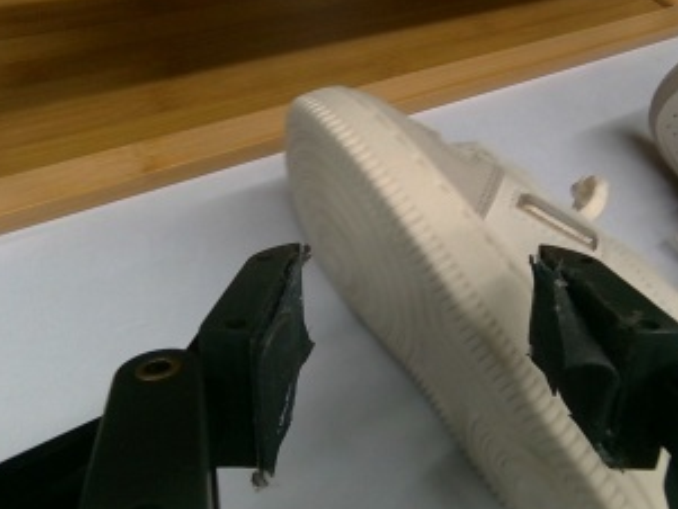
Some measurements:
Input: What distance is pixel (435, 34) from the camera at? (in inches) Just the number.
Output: 11.3
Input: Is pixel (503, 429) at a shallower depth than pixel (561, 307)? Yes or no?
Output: No.
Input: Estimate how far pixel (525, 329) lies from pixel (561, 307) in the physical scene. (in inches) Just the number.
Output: 0.8
